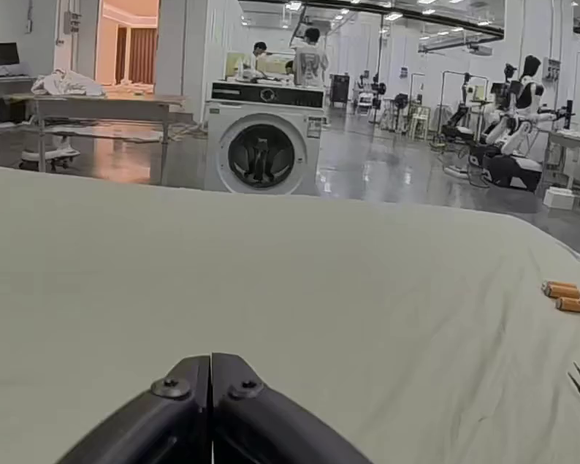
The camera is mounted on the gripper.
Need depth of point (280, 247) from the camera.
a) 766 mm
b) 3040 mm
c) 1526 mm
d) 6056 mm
a
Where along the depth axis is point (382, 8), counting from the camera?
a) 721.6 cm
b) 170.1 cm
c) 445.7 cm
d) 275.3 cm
a
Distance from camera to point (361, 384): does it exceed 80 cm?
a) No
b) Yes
a
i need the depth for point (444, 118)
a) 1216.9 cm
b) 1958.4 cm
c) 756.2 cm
c
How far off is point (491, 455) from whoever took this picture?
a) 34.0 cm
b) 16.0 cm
a
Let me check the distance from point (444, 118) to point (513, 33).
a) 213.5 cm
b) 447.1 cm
a
